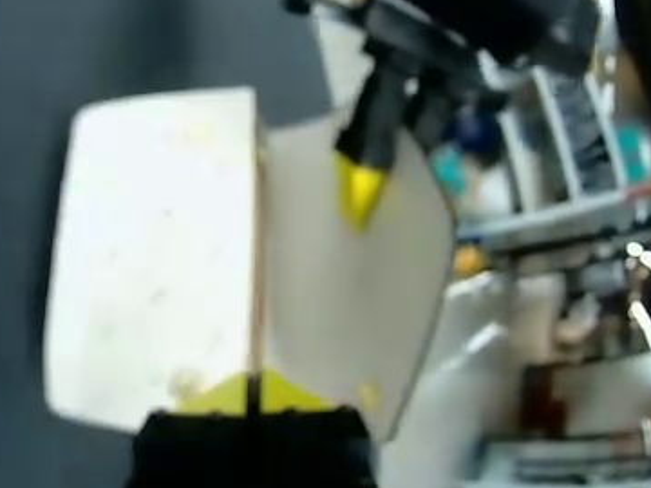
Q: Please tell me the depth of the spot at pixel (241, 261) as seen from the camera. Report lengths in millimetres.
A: 200 mm.
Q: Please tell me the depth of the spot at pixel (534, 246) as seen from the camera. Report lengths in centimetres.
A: 247.9 cm.
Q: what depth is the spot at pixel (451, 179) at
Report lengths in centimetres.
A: It's roughly 236.2 cm from the lens.
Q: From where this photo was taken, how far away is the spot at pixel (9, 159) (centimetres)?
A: That's 21.5 cm.
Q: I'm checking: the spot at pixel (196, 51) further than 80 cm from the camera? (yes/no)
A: no
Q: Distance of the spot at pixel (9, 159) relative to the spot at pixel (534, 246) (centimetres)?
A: About 286.3 cm, straight-line.
